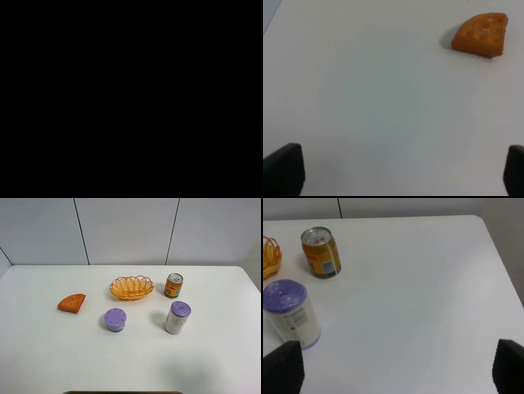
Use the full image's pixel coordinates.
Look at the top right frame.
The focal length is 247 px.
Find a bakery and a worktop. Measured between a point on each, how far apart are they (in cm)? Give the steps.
Bakery: at (480, 34), depth: about 42.3 cm
Worktop: at (364, 102), depth: about 41.0 cm
Gap in the image plane: about 22.6 cm
Depth gap = 42.3 - 41.0 = 1.3 cm
Total distance = sqrt(gap in the image plane^2 + depth gap^2) = sqrt(22.6^2 + 1.3^2) = 22.6 cm
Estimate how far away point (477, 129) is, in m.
0.379
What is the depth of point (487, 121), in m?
0.386
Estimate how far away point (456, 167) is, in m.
0.348
